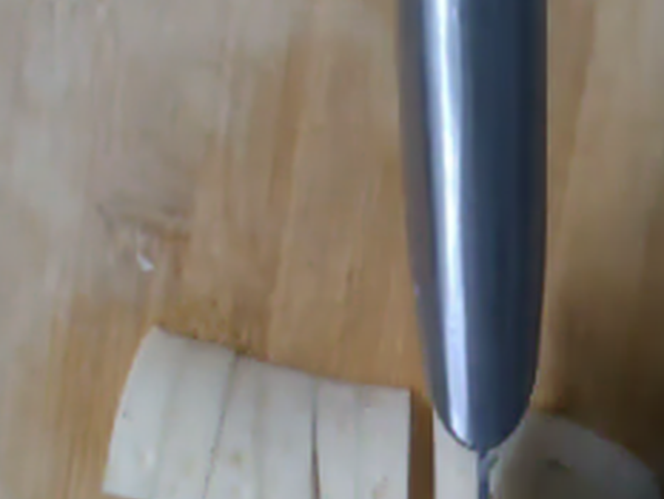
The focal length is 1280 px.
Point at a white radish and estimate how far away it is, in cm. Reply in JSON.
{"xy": [371, 469], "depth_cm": 27.6}
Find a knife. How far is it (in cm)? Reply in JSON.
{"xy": [471, 106], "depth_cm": 14.3}
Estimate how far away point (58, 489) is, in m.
0.297
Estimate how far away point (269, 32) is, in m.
0.274
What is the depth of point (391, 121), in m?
0.277
